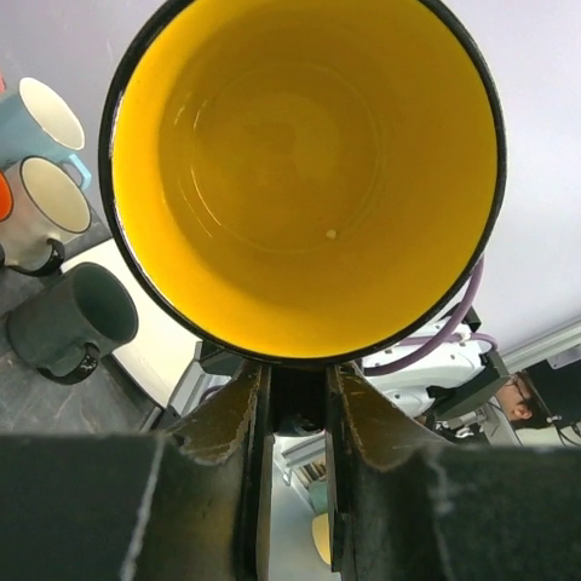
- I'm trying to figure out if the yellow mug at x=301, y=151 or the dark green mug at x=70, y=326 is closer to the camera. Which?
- The yellow mug, it seems.
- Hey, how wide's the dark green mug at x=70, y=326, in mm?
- About 116 mm.
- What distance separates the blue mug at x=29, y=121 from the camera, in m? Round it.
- 0.46 m from the camera.
